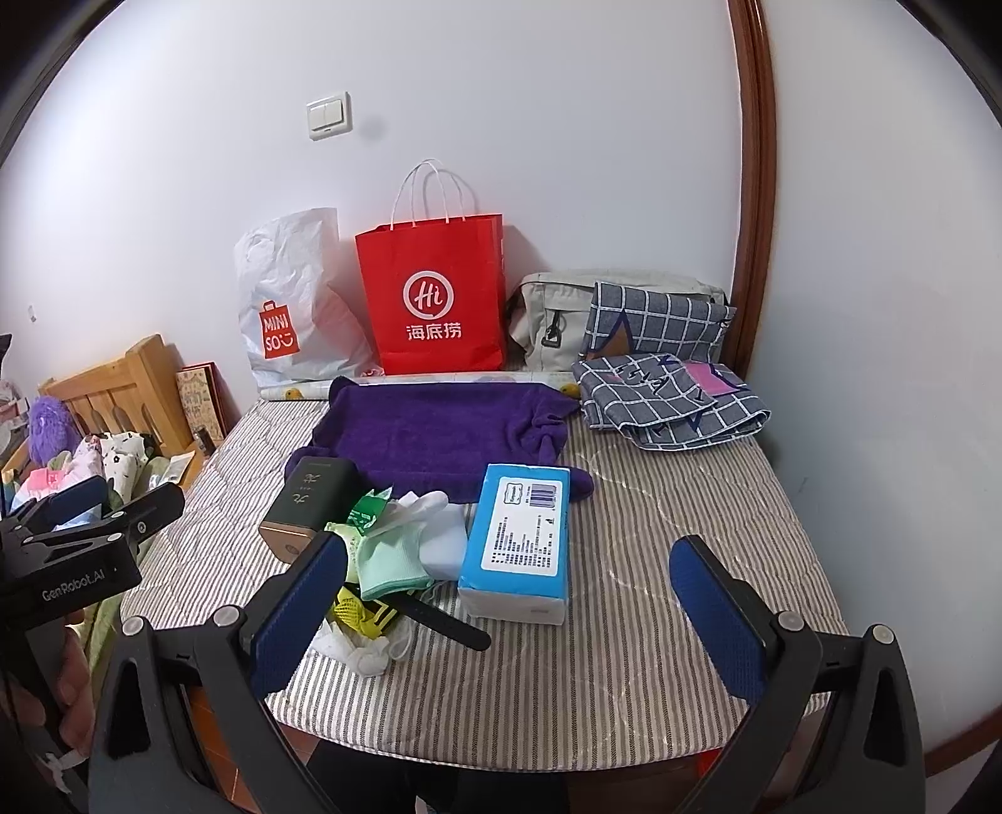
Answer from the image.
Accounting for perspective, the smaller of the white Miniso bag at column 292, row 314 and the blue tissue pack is the blue tissue pack.
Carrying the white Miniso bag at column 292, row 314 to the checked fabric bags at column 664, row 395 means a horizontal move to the right in the frame.
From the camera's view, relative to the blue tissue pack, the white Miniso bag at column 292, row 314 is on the left.
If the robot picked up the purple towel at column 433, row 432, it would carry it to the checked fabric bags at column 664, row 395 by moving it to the right in the frame.
